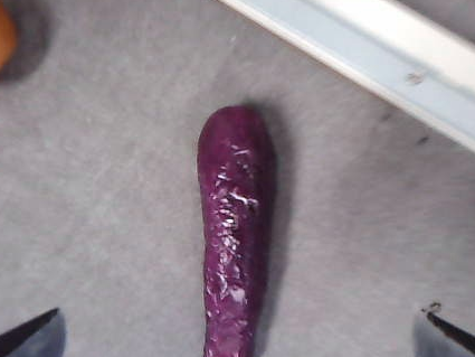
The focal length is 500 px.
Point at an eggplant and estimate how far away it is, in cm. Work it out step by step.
Location: (237, 158)
Endpoints: (205, 255), (267, 255)
Size in pixels = 267 - 205 = 62 px
Real size ≈ 3.5 cm
Distance from the camera = focal length · real size / size in pixels = 500 · 3.5 / 62 = 28.2 cm
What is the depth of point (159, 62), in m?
0.303
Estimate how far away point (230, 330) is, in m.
0.277
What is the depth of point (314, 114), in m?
0.294
